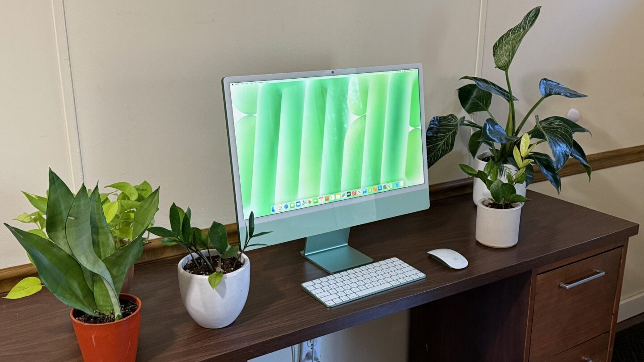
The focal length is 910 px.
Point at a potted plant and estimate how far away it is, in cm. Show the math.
Location: (513, 128)
Edge pixels: (492, 47), (557, 190)
Apparent size = √((557 − 492)² + (190 − 47)²) = 157 px
True size ≈ 43.9 cm
Depth = focal length × true size / apparent size = 910 × 43.9 / 157 = 254.5 cm
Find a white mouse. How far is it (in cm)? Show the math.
Location: (449, 258)
Edge pixels: (427, 251), (467, 265)
Apparent size = √((467 − 427)² + (265 − 251)²) = 42 px
True size ≈ 10.2 cm
Depth = focal length × true size / apparent size = 910 × 10.2 / 42 = 221.0 cm
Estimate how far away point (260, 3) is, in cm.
229.3
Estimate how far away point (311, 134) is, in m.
2.147
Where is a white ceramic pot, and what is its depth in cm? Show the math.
Location: (216, 298)
Edge pixels: (181, 296), (247, 292)
Apparent size = √((247 − 181)² + (296 − 292)²) = 66 px
True size ≈ 14.0 cm
Depth = focal length × true size / apparent size = 910 × 14.0 / 66 = 193.0 cm
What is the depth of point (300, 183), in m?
2.145
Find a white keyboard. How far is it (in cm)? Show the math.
Location: (361, 282)
Edge pixels: (307, 292), (417, 269)
Apparent size = √((417 − 307)² + (292 − 269)²) = 112 px
True size ≈ 26.3 cm
Depth = focal length × true size / apparent size = 910 × 26.3 / 112 = 213.7 cm
